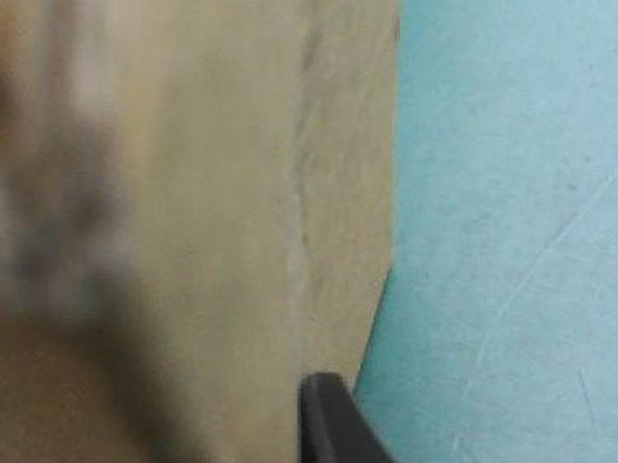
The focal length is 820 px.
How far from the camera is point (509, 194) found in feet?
0.745

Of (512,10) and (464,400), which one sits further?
(512,10)

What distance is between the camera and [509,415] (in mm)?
204

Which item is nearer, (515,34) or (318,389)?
(318,389)

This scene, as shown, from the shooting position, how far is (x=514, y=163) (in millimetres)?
231

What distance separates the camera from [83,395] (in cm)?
20.7

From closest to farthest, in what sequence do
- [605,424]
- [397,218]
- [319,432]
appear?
1. [319,432]
2. [605,424]
3. [397,218]

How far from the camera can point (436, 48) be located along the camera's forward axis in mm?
250

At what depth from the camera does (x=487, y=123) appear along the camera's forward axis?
0.777 ft

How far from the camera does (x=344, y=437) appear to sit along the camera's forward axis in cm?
9.8

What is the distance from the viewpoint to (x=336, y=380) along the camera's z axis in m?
0.116

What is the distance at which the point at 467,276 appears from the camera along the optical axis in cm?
21.9

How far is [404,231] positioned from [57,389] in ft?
0.329

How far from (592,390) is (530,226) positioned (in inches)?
1.77

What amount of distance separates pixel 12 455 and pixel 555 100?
6.86 inches

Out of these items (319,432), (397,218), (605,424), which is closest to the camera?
(319,432)

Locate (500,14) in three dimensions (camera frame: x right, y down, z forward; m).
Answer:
(0.058, -0.066, 0.252)

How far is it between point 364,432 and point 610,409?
12.2 centimetres

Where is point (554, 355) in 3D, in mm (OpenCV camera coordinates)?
(60, 31, 208)

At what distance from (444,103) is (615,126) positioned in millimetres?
47

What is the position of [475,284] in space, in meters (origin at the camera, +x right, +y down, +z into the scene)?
(0.044, 0.014, 0.218)

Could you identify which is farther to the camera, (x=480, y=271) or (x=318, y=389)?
(x=480, y=271)
